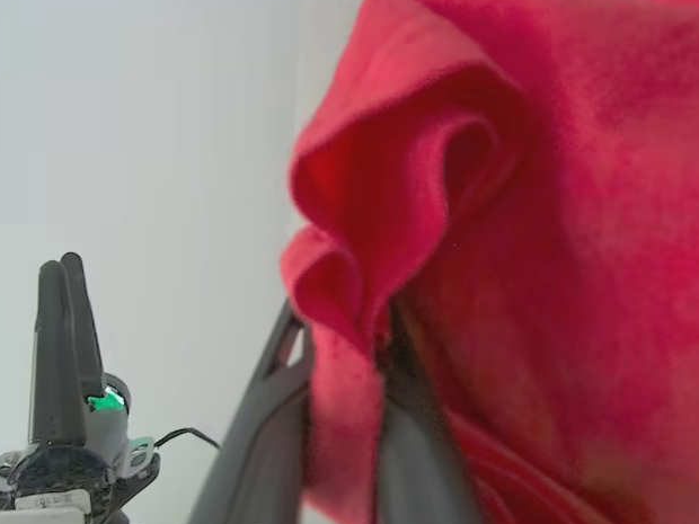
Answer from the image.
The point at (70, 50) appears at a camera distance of 70.4 cm.
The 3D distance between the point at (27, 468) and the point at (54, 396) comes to 3.6 cm.
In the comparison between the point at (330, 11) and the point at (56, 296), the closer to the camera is the point at (56, 296).
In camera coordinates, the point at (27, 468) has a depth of 25.1 cm.
